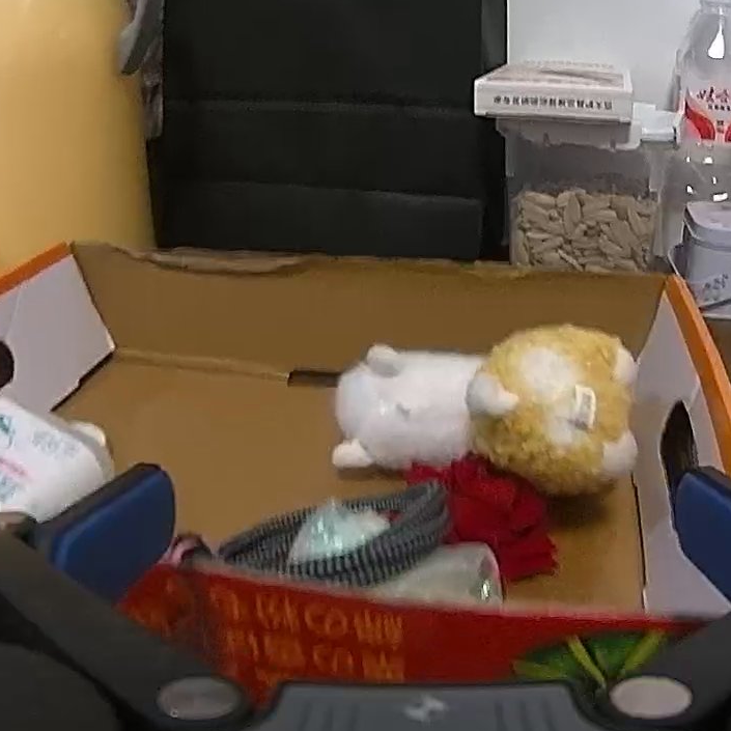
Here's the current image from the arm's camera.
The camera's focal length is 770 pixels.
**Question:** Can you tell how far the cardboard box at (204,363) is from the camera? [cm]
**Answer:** roughly 41.4 cm

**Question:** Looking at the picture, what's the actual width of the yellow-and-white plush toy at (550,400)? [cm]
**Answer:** roughly 5.3 cm

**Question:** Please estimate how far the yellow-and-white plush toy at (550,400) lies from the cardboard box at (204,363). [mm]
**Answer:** roughly 240 mm

